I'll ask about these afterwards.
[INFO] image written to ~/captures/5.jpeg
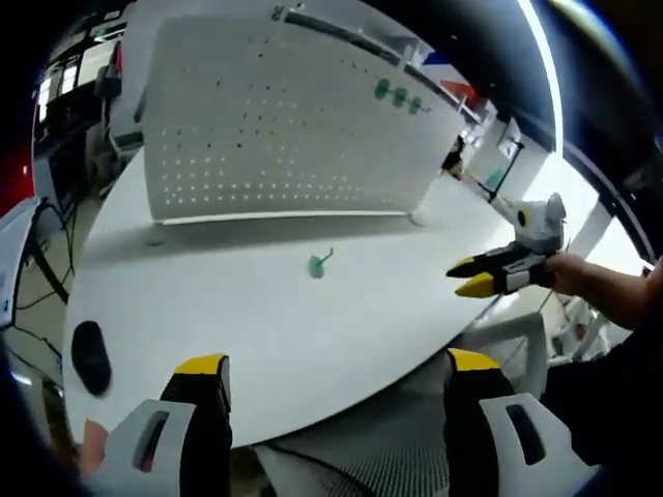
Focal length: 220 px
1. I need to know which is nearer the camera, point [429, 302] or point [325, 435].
point [325, 435]
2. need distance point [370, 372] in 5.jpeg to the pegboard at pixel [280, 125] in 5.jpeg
~40.4 cm
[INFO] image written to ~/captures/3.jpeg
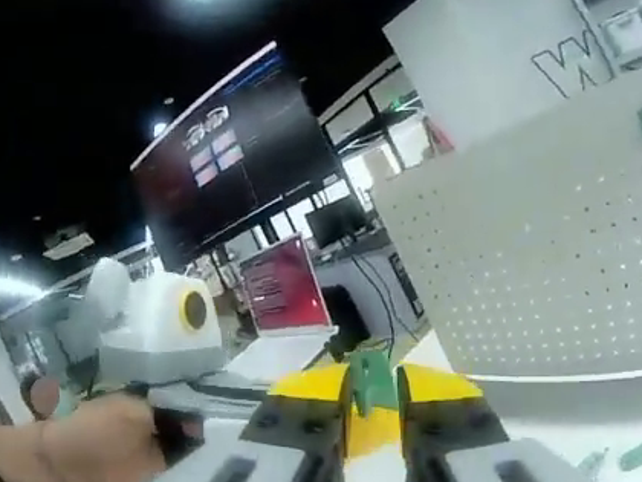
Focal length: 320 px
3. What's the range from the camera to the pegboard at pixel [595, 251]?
Somewhere near 25.8 cm.
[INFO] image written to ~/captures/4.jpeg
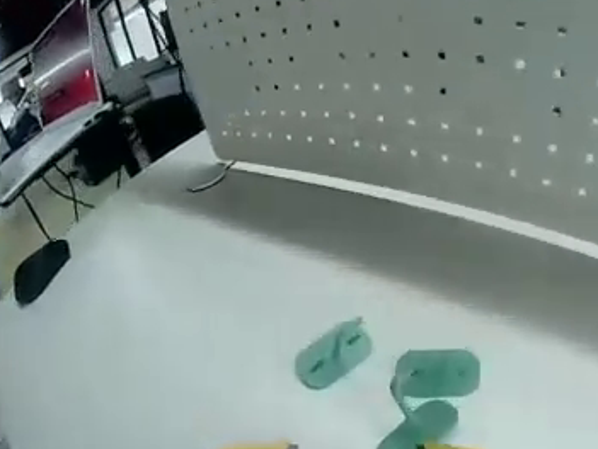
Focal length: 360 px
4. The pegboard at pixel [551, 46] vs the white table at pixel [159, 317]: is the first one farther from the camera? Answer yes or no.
no
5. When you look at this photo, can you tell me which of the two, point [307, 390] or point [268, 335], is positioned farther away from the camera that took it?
That's point [268, 335].
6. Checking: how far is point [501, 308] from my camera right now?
I'd estimate 18.7 cm.
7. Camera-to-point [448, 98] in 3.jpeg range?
Close to 248.6 cm.
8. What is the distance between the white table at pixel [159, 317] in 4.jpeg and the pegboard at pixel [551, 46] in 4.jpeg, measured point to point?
It's about 32.3 cm.
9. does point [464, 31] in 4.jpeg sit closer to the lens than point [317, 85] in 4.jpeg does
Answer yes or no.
yes
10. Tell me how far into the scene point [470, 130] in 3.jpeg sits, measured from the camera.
Somewhere near 246.6 cm.
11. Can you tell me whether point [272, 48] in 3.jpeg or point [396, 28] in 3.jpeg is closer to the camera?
Point [272, 48] in 3.jpeg is closest.
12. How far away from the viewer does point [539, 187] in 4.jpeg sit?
Close to 20.4 cm.
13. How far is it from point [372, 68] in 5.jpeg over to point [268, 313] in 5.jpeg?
Just about 44.2 cm.
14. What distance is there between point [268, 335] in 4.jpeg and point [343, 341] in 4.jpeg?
Close to 5.2 cm.
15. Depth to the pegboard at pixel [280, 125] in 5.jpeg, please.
I'd estimate 31.3 cm.
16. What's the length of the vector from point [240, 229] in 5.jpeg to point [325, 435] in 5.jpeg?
Roughly 36.8 cm.
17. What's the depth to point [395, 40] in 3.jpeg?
I'd say 260.2 cm.
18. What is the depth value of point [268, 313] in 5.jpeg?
Looks like 29.3 cm.
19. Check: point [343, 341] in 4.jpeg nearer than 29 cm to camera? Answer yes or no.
yes
